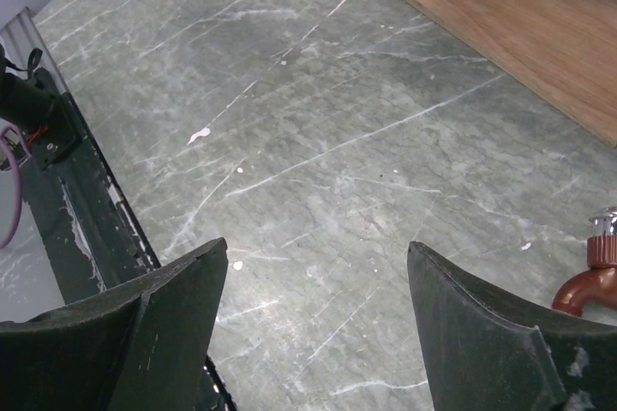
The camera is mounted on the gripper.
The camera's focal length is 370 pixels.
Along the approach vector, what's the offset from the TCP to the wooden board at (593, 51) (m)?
0.227
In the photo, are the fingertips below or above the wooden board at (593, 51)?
below
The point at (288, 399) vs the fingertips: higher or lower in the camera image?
lower
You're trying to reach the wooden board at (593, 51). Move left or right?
right
